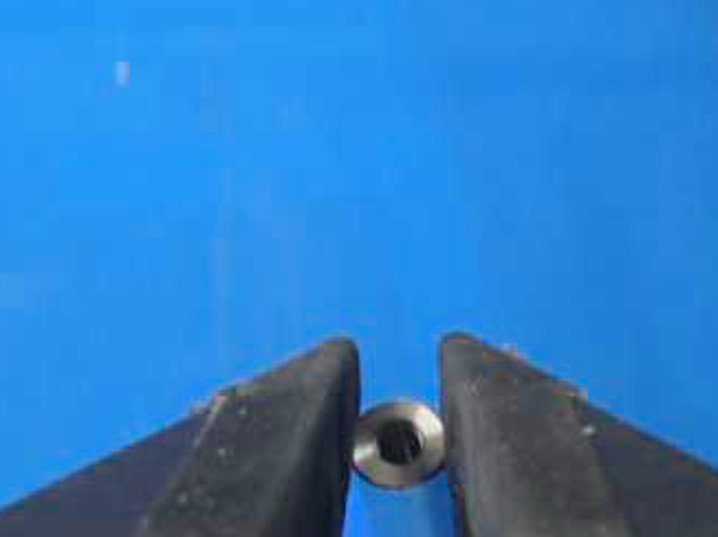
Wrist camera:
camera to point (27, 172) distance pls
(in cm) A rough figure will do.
27 centimetres

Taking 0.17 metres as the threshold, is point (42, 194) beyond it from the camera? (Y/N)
Y

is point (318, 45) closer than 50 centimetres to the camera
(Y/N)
Y

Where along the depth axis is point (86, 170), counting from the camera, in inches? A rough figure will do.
11 inches

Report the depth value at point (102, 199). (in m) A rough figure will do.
0.27 metres

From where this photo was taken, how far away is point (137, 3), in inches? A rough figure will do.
11 inches

